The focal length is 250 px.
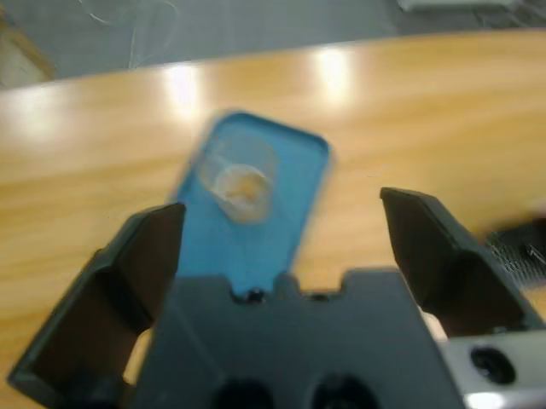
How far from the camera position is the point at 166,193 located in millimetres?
324

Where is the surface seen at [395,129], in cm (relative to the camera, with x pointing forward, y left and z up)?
(35.2, -16.2, 12.7)

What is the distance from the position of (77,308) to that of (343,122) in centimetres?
36.1

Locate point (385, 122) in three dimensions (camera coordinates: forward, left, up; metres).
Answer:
(0.355, -0.149, 0.138)

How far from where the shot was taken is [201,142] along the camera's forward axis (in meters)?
0.344

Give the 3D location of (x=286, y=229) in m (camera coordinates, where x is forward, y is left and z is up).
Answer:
(0.311, -0.009, -0.011)

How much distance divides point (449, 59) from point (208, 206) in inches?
16.83

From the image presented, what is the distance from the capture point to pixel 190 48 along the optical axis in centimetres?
135.4

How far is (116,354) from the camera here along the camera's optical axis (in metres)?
0.074

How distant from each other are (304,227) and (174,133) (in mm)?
221

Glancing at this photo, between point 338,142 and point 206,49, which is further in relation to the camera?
point 206,49

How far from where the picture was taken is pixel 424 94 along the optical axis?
368 millimetres

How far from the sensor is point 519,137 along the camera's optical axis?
1.149 ft

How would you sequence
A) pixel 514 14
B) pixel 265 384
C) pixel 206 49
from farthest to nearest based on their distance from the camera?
pixel 514 14, pixel 206 49, pixel 265 384

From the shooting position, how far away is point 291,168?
333 mm

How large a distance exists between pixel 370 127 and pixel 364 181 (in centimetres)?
8.2

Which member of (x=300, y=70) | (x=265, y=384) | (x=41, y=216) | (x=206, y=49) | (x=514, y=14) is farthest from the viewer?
(x=514, y=14)

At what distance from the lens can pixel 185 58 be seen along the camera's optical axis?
1.337 meters

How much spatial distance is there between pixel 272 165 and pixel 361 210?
128 mm

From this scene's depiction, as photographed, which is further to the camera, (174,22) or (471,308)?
(174,22)

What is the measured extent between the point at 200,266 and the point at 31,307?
0.200m

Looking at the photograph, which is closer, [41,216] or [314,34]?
[41,216]

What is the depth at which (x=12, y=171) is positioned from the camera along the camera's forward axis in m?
0.331
